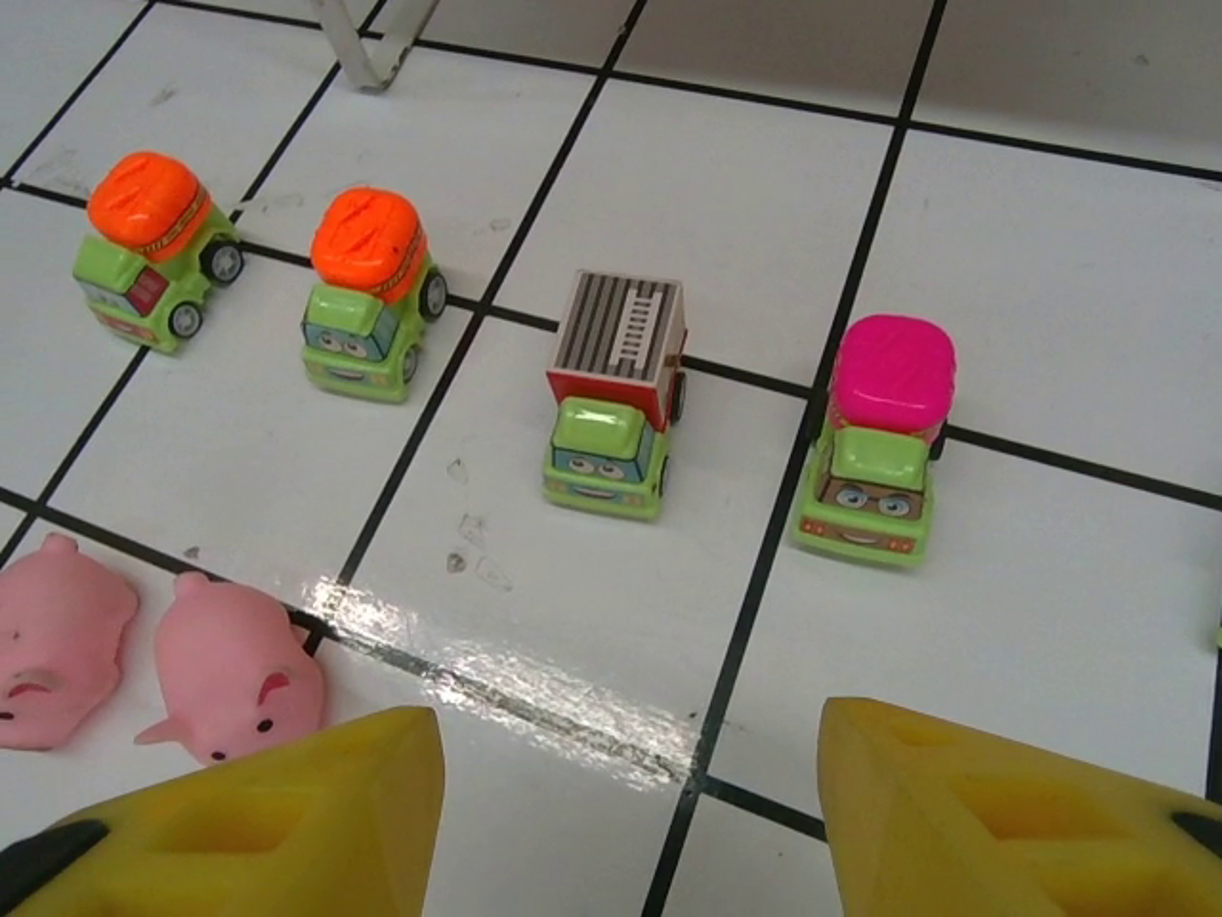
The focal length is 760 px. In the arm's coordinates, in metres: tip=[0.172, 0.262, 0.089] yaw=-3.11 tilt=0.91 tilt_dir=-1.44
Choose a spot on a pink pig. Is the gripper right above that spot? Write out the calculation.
Pink pig: at (243, 688)
Spot straight below the gripper: (676, 779)
Gap right in the image ≈ -0.090 m
Gap up in the image ≈ 0.019 m
Image right, in the arm's axes = (cos(yaw), sin(yaw)) = (cos(-3.11), sin(-3.11)) = (-1.000, -0.032)
Image up, in the arm's axes = (-sin(yaw), cos(yaw)) = (0.032, -1.000)
Move = gap right · image right + gap up · image up = -0.090 · (-1.000, -0.032) + 0.019 · (0.032, -1.000) = (0.091, -0.016) m
Target = tip + move = (0.172, 0.262) + (0.091, -0.016) = (0.263, 0.246) m
Distance to move = √(0.091² + (-0.016)²) = 0.092 m
Lined up (within 0.02 m)? 0.092 ≥ 0.02, so no
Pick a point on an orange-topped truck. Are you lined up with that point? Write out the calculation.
Orange-topped truck: at (163, 247)
Spot straight below the gripper: (676, 779)
Gap right in the image ≈ -0.139 m
Gap up in the image ≈ 0.142 m
Image right, in the arm's axes = (cos(yaw), sin(yaw)) = (cos(-3.11), sin(-3.11)) = (-1.000, -0.032)
Image up, in the arm's axes = (-sin(yaw), cos(yaw)) = (0.032, -1.000)
Move = gap right · image right + gap up · image up = -0.139 · (-1.000, -0.032) + 0.142 · (0.032, -1.000) = (0.144, -0.138) m
Target = tip + move = (0.172, 0.262) + (0.144, -0.138) = (0.316, 0.124) m
Distance to move = √(0.144² + (-0.138)²) = 0.199 m
Lined up (within 0.02 m)? 0.199 ≥ 0.02, so no
